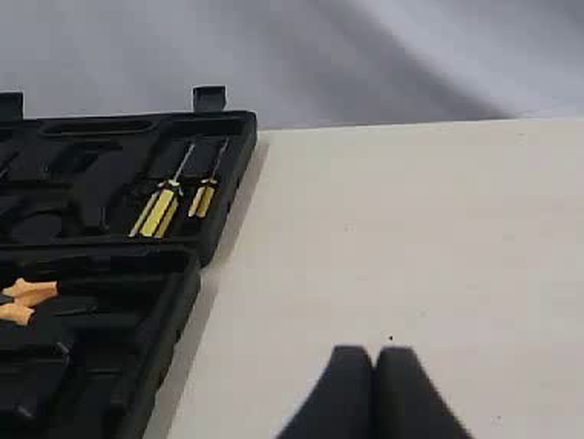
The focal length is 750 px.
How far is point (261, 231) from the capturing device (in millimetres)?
545

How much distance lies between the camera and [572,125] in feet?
2.090

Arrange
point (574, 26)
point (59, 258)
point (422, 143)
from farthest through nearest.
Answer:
1. point (574, 26)
2. point (422, 143)
3. point (59, 258)

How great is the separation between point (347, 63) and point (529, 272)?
64.2 cm

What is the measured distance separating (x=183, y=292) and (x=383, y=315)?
0.118 metres

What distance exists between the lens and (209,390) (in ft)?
1.343

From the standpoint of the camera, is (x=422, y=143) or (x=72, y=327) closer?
(x=72, y=327)

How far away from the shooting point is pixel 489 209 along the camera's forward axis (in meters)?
0.534

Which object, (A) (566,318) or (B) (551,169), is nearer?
(A) (566,318)

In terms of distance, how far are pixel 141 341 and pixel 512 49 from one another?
770mm

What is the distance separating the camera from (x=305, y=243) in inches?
20.62

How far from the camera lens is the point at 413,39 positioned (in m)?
1.009

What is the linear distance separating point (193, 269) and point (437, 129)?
0.968ft

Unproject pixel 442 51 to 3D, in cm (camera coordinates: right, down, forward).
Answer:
(20.5, -22.9, 101.6)

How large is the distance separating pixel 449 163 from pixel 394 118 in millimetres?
483

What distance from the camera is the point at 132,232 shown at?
52.7 cm

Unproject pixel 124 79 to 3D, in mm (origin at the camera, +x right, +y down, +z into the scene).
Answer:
(-240, -203, 1119)

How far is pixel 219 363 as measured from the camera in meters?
0.428

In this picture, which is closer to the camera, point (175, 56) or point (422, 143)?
point (422, 143)

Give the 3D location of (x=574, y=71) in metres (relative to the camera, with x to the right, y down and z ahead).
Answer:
(0.385, -0.202, 1.007)

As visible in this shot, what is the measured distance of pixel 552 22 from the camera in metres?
0.980

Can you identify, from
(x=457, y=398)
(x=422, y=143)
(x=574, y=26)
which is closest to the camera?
(x=457, y=398)

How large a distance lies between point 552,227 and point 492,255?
54 mm
